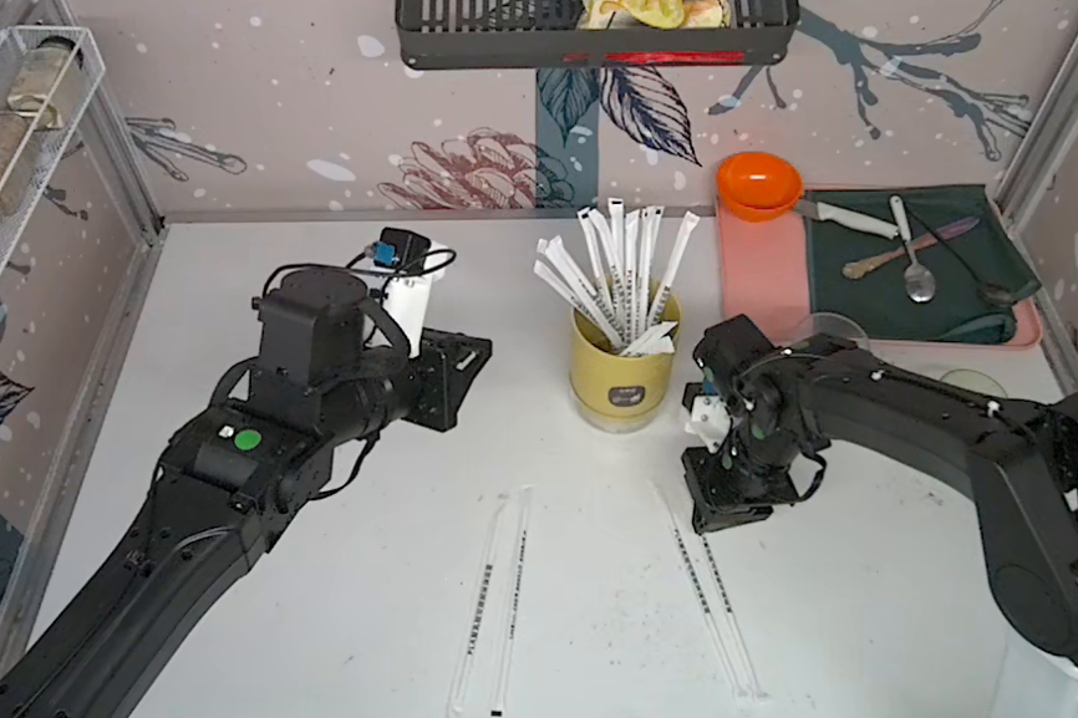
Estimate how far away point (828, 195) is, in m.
1.226
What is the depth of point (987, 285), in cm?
113.0
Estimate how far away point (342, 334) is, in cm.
58.6
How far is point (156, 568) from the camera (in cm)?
48.1
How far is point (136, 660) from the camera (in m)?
0.534
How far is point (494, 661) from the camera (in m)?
0.854
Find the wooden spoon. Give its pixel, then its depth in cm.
(853, 271), 115.0 cm
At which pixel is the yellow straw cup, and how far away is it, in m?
(615, 392), 0.938 m
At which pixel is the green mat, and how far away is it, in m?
(955, 270), 1.154 m
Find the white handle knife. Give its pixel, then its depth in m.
(824, 209), 1.212 m
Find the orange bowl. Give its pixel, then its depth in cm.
(751, 186), 119.4 cm
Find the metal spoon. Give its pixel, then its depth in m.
(920, 284), 1.146 m
